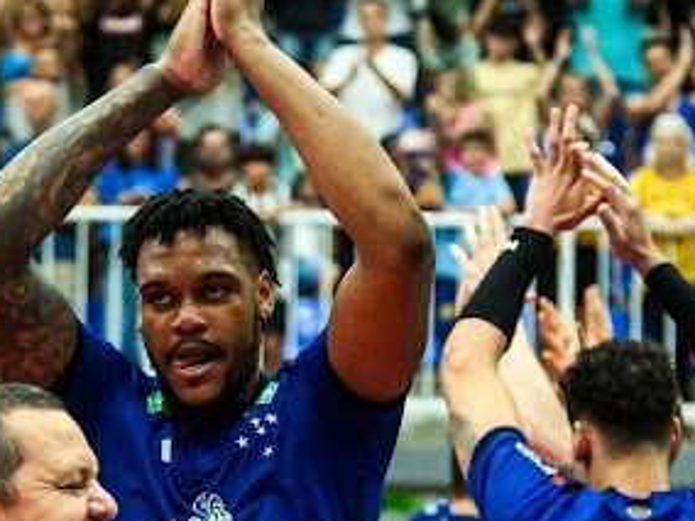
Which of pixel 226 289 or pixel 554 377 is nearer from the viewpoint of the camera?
pixel 226 289

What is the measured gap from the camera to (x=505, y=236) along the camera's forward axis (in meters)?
8.04

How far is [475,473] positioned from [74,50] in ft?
39.3

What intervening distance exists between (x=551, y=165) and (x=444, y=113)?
1062 cm

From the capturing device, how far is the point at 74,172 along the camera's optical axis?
625 cm

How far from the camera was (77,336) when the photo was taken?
20.8 feet

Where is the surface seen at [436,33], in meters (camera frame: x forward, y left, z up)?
(19.78, -0.66, 1.69)

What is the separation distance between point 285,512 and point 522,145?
1248 centimetres

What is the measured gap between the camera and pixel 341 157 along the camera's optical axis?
607 cm

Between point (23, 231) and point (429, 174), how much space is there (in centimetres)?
1151

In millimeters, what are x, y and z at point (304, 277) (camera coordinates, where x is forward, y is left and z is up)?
(16424, 265, -106)

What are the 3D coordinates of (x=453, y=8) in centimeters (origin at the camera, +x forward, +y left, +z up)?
(1984, -79, 187)

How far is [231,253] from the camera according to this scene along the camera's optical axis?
613 cm

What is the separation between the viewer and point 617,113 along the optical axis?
18.7 m

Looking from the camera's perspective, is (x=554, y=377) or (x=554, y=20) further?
(x=554, y=20)

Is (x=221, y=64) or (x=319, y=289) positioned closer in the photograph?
(x=221, y=64)

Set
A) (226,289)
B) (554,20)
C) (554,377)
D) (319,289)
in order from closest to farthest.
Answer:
1. (226,289)
2. (554,377)
3. (319,289)
4. (554,20)

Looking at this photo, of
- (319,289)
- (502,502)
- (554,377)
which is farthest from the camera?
(319,289)

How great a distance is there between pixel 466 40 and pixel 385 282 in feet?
45.0

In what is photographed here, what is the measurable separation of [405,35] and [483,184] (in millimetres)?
2391

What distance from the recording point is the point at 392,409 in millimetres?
6240

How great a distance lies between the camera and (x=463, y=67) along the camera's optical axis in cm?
1897

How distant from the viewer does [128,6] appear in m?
19.2
